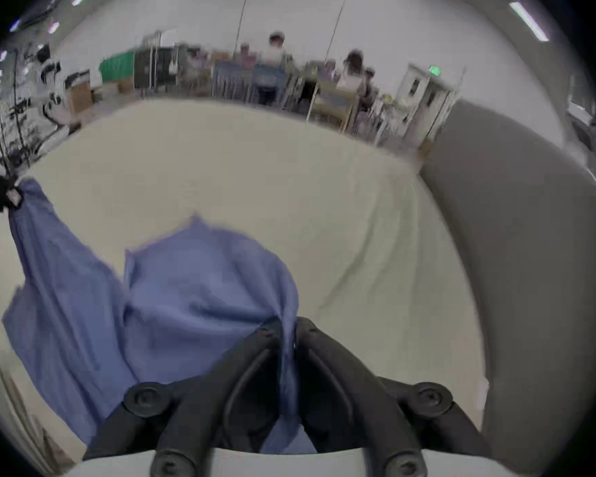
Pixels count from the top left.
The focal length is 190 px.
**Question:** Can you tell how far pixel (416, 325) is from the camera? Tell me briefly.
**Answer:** Looks like 30.1 cm.

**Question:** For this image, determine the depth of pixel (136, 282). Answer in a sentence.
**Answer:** Pixel (136, 282) sits about 16.0 cm away.

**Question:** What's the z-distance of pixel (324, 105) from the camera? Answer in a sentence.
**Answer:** That's 216.5 cm.

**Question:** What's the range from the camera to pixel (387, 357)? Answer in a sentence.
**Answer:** Its depth is about 25.2 cm.

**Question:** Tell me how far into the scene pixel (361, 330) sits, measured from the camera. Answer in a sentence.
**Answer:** The camera is 27.6 cm from pixel (361, 330).

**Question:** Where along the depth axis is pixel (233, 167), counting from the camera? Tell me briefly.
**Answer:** About 46.3 cm from the camera.

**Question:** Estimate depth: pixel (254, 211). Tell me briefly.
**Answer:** 38.0 cm, roughly.

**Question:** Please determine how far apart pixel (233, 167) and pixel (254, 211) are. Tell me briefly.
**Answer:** Somewhere around 17.3 cm.

